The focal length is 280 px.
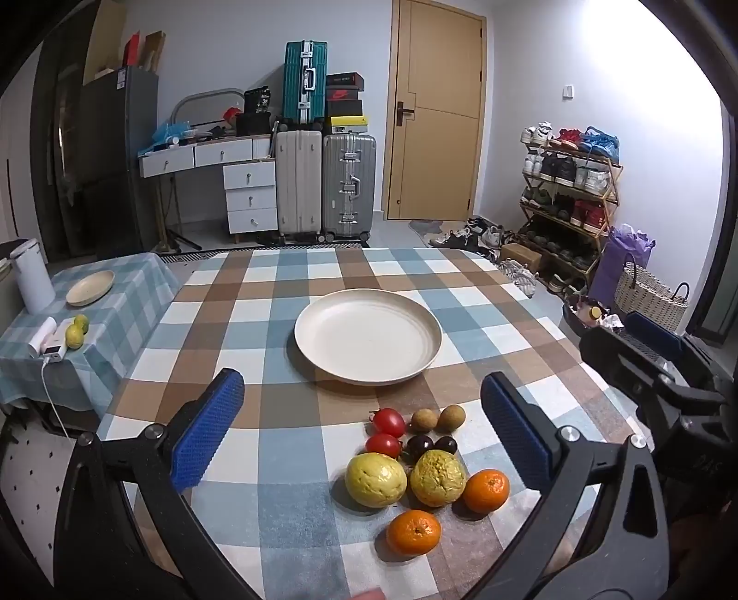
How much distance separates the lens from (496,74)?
2.477 metres

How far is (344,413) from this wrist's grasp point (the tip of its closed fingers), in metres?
0.228

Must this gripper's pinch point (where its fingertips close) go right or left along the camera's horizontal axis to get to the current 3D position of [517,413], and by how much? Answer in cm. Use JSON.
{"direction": "right", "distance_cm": 5.1}

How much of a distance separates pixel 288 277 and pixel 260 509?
0.487 m

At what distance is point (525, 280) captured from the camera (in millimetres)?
1928

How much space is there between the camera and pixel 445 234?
2.940 metres

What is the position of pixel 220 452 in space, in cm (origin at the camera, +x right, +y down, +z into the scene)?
(-16.0, 18.4, 25.2)

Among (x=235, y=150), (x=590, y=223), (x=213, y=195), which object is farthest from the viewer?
(x=213, y=195)

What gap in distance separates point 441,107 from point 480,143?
71.0 cm

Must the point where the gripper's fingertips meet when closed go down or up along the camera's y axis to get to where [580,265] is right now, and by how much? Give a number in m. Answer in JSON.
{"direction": "up", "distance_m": 0.199}

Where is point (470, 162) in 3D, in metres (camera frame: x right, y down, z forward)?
(1.343, -1.569, 3.075)

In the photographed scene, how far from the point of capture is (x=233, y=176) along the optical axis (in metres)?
1.921

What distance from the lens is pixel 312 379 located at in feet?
1.214

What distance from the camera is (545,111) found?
1.939m

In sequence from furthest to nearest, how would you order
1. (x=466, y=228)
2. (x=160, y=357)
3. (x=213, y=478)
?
(x=466, y=228) > (x=160, y=357) > (x=213, y=478)

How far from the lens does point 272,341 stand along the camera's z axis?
433 millimetres

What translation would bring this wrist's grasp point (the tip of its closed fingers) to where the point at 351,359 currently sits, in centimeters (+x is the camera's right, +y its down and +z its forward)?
(-1.5, 6.8, 27.4)

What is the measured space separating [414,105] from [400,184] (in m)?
0.946

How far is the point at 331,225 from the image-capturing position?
2.365 metres

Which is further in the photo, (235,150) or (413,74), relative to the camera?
(413,74)

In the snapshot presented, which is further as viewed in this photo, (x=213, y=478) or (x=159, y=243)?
(x=159, y=243)

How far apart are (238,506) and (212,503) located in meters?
0.028

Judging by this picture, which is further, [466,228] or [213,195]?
[466,228]

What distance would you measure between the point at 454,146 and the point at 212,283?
321.1 centimetres

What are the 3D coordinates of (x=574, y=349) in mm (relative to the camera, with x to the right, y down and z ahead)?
(419, 119, 435)

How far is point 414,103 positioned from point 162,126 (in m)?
2.488

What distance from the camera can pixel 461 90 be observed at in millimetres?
2567
